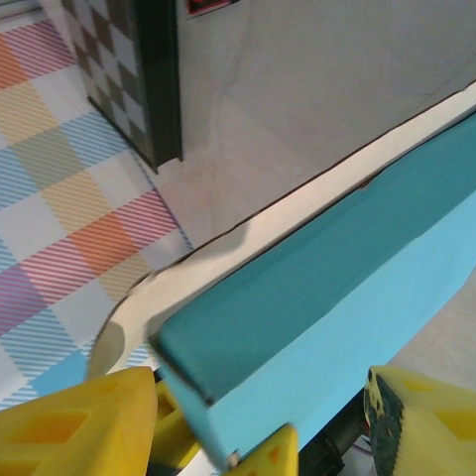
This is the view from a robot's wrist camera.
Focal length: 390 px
Centering the claw on the checkerboard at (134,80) means moving it 13.1 cm to the left and 4.1 cm up.
Along the gripper's pointing direction, the checkerboard lies ahead of the fingertips by 38.0 cm.
